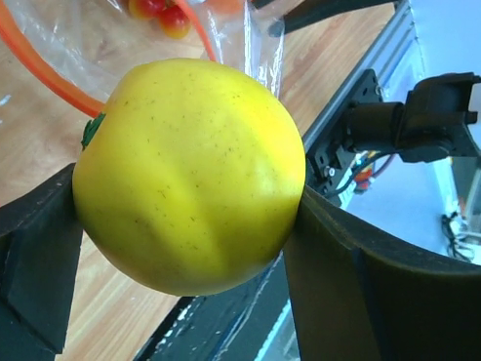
width of the round yellow fruit at (187, 180): 66 mm.
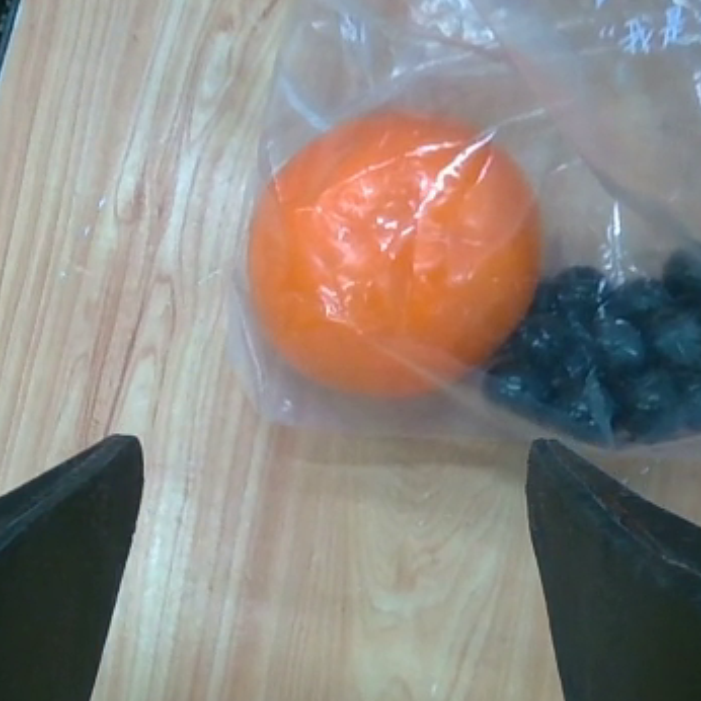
width of the orange fruit at (396, 238): 78 mm.
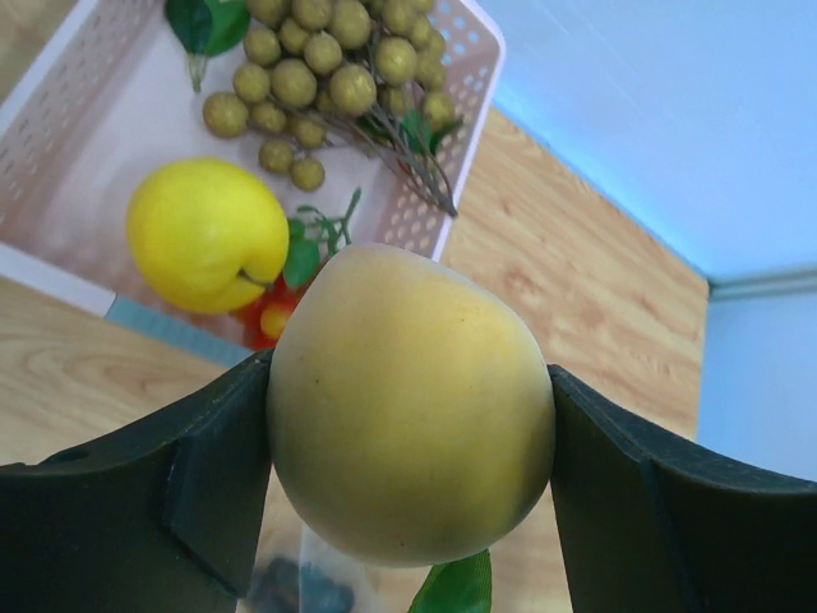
width of the yellow fruit at (412, 414): 72 mm.
